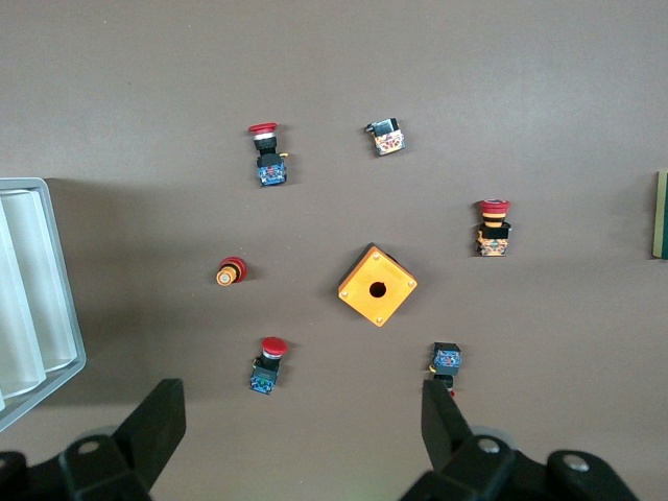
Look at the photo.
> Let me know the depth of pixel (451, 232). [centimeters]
Roughly 56.6cm
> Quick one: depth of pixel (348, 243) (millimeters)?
Roughly 570mm
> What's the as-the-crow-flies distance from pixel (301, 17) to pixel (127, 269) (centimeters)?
Roughly 41.8cm
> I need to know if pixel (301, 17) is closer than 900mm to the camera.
Yes
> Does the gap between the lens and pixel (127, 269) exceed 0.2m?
Yes
